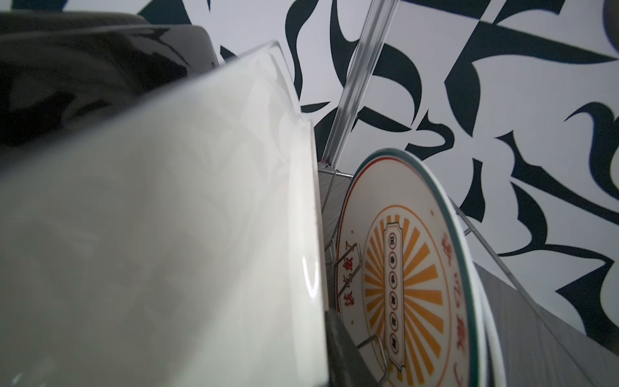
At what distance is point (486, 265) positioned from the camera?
1.400 ft

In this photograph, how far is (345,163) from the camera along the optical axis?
55.7cm

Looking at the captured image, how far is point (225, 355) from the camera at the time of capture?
6.9 centimetres

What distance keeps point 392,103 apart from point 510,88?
17.2cm

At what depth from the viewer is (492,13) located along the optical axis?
1.029ft

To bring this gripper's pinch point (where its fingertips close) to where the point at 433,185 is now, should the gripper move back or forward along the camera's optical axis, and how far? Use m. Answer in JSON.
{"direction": "forward", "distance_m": 0.017}

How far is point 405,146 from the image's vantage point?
450 millimetres

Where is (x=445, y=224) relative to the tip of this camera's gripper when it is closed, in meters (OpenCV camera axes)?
(0.073, -0.038, 0.009)

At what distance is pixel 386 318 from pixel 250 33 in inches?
11.97

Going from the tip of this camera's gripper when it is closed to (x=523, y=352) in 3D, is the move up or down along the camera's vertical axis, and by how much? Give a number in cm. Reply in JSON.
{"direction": "down", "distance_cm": 13.3}

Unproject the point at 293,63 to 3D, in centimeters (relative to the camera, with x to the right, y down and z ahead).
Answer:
(-0.3, -18.5, 32.1)

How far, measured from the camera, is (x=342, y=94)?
0.467 m

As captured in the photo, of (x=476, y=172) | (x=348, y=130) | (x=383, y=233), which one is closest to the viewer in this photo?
(x=383, y=233)

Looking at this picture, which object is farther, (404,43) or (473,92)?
(404,43)

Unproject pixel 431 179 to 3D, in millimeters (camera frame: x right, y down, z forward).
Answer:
(71, -8, 113)

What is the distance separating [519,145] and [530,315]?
24.0cm

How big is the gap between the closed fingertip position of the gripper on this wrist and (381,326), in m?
0.118

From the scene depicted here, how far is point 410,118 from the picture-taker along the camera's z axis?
42.6 cm

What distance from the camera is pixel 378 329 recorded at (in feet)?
0.591

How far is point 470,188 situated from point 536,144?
0.103m

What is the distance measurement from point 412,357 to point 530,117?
0.393m

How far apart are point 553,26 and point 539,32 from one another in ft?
0.039

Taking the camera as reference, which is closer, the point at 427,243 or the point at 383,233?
the point at 427,243

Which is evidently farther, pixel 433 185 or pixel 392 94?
pixel 392 94

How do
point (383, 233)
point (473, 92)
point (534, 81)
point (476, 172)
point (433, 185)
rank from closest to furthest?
point (433, 185), point (383, 233), point (534, 81), point (473, 92), point (476, 172)

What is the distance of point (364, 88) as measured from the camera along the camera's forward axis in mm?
457

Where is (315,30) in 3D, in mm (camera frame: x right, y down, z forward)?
(30, -230, 320)
